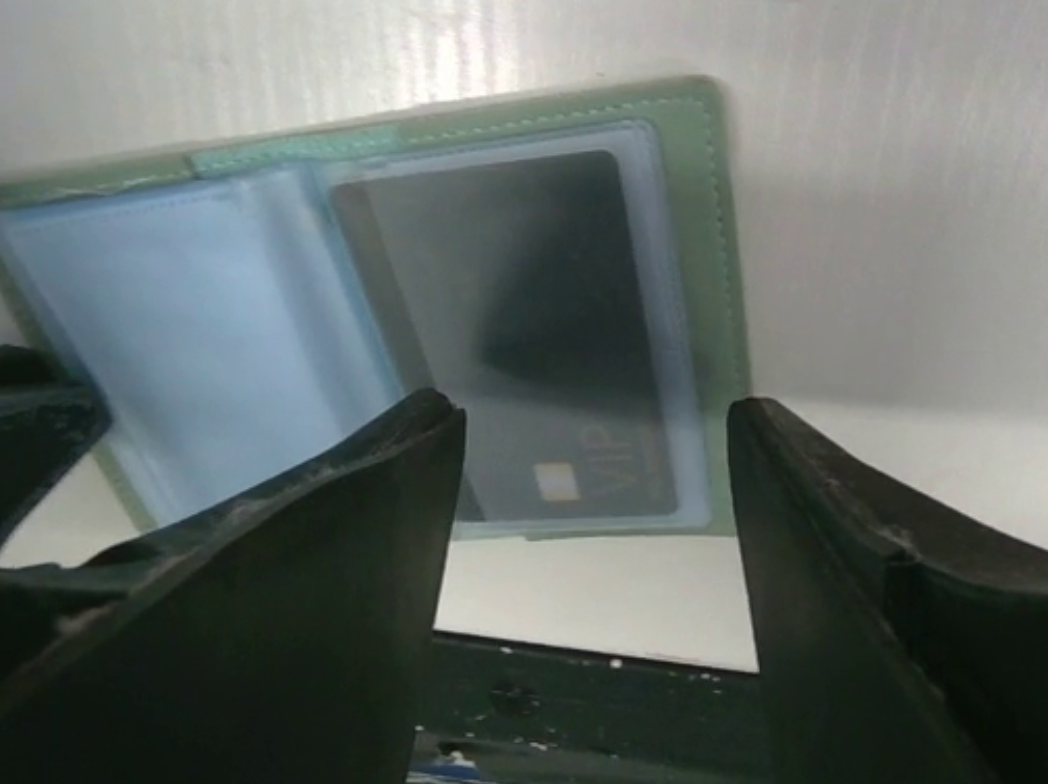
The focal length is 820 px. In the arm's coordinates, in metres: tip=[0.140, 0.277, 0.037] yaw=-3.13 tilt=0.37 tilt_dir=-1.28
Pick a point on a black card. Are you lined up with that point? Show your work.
Black card: pixel (494, 266)
Going straight down, the gripper lands at: (605, 351)
Gap right in the image ≈ -0.022 m
Gap up in the image ≈ 0.018 m
Image right, in the arm's axes = (cos(yaw), sin(yaw)) = (cos(-3.13), sin(-3.13)) = (-1.000, -0.012)
Image up, in the arm's axes = (-sin(yaw), cos(yaw)) = (0.012, -1.000)
Move = gap right × image right + gap up × image up = -0.022 × (-1.000, -0.012) + 0.018 × (0.012, -1.000) = (0.022, -0.018) m
Goal = tip + move = (0.140, 0.277) + (0.022, -0.018) = (0.162, 0.259) m
Distance to move = √(0.022² + (-0.018)²) = 0.028 m
Lined up (within 0.02 m)? 0.028 ≥ 0.02, so no
